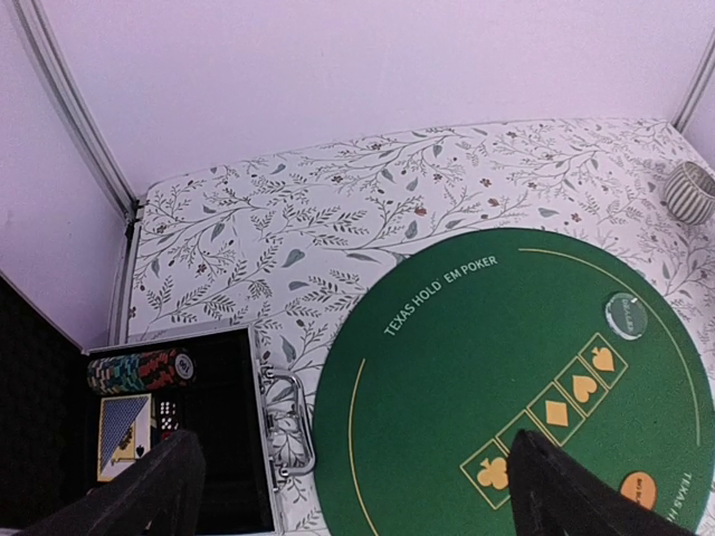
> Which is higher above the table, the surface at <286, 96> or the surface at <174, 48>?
the surface at <174, 48>
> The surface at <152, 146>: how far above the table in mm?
about 67 mm
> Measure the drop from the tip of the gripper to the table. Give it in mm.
about 259 mm
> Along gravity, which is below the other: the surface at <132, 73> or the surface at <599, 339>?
the surface at <599, 339>
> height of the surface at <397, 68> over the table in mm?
about 116 mm
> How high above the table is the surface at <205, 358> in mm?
about 17 mm
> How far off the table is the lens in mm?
about 365 mm
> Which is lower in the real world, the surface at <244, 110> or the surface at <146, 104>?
the surface at <244, 110>
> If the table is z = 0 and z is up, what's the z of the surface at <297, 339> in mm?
about 0 mm
